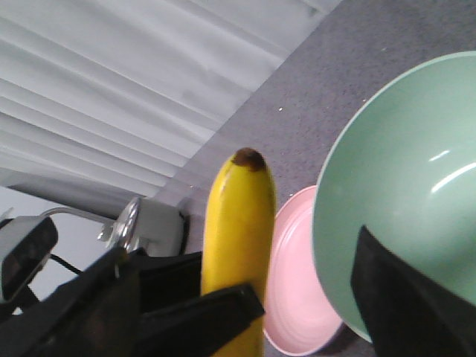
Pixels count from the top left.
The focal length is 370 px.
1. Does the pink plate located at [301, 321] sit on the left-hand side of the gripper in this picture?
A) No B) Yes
A
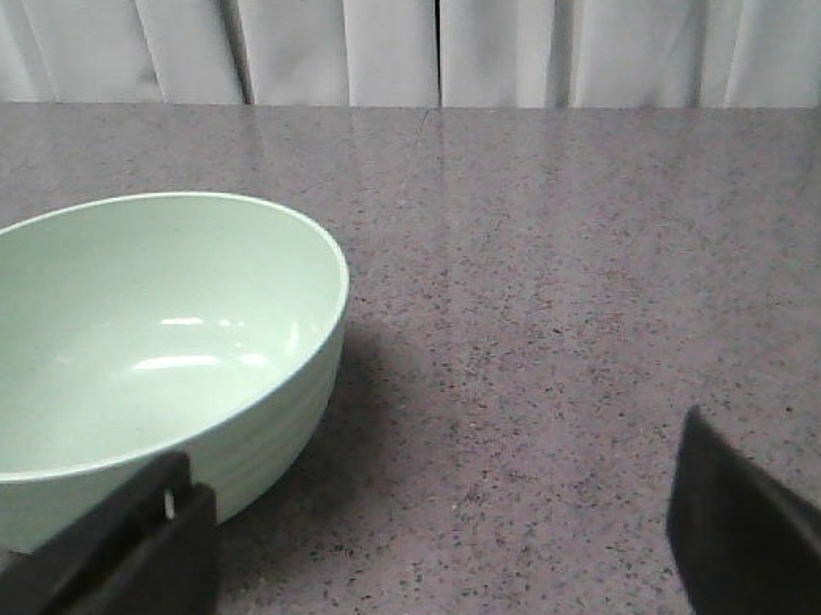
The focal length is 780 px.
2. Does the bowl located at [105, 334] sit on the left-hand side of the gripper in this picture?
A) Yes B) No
A
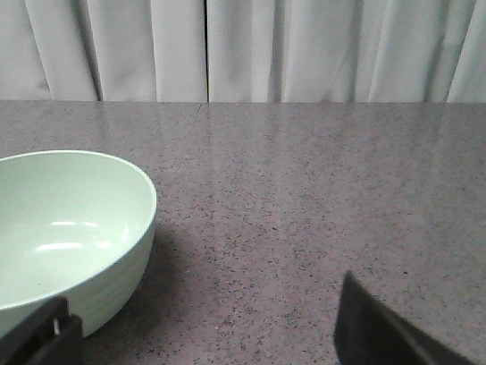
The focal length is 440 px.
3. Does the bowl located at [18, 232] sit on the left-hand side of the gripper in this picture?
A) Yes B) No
A
